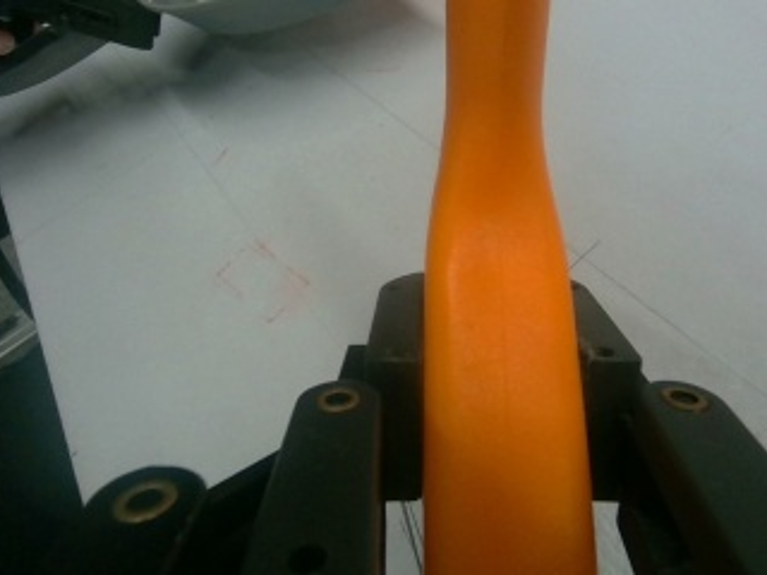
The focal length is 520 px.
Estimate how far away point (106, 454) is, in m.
0.198
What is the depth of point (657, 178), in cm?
20.8
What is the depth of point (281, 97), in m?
0.296
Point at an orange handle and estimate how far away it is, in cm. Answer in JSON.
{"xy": [506, 451], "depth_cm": 7.0}
